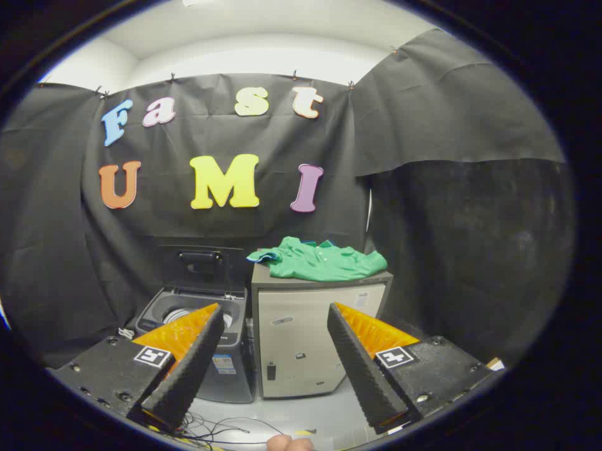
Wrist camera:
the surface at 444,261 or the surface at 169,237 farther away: surface at 169,237
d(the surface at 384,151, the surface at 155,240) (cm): 131.9
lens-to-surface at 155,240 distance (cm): 90.7
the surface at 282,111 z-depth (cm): 94.7
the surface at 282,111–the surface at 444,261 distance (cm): 115.4
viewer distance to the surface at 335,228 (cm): 111.0
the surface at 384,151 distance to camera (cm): 86.0
